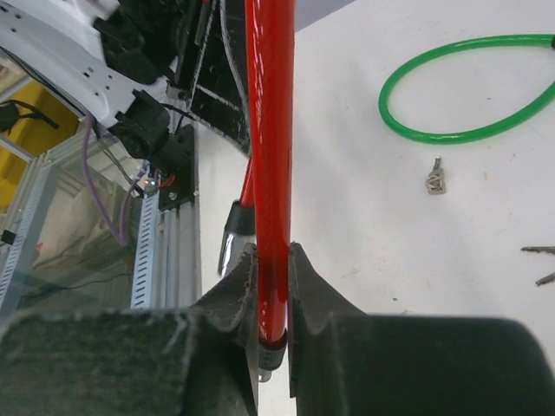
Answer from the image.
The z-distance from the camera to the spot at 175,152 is 59.2cm.
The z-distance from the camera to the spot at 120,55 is 34.4cm.
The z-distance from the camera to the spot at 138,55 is 33.3cm.
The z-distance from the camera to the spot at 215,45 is 24.1cm.
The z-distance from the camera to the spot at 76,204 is 103.5cm.
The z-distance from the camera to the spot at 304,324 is 6.4cm.
